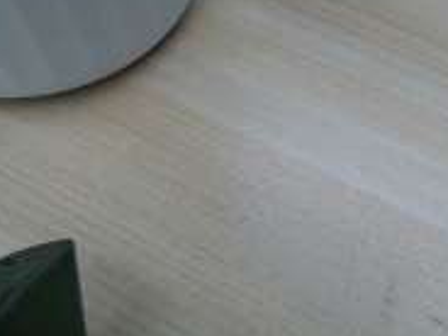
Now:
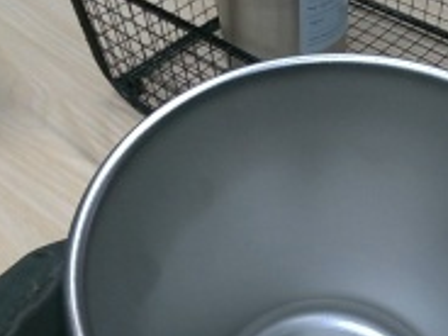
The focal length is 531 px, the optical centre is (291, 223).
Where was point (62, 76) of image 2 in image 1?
out of view
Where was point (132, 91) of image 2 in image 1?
out of view
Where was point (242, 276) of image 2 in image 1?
out of view
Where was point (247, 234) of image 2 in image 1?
out of view
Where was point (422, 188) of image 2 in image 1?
out of view
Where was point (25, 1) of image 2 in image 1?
out of view
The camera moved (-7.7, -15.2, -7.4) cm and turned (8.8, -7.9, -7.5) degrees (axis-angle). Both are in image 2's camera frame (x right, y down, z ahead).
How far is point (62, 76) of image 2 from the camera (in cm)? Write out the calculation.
Match in image 1: out of view, so can't triangulate
Depth by eye ≈ 41.0 cm
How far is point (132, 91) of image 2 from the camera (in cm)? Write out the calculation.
Match in image 1: out of view, so can't triangulate
Depth by eye ≈ 38.4 cm
